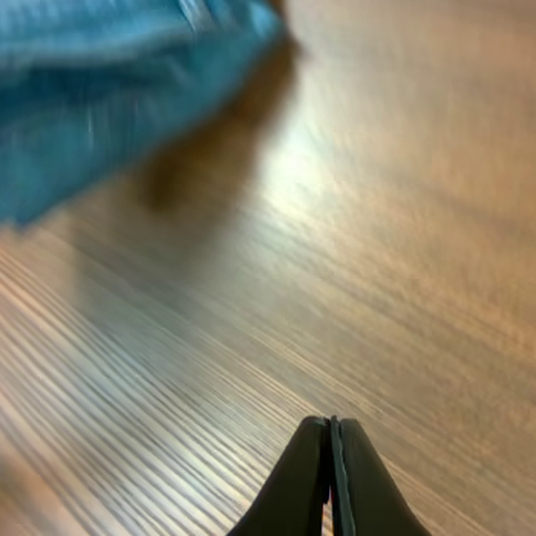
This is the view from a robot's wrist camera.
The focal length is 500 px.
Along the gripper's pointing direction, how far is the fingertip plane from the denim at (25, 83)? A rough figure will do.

0.19 m

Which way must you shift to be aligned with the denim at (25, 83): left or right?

Left

